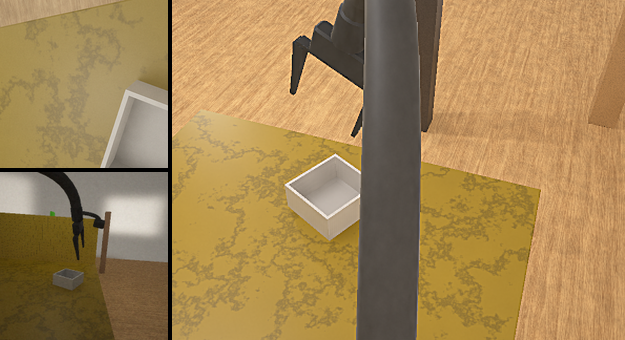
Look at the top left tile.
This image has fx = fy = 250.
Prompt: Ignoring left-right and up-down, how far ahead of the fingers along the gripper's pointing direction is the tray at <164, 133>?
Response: 11.3 cm

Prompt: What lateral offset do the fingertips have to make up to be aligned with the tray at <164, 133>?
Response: 8.4 cm right

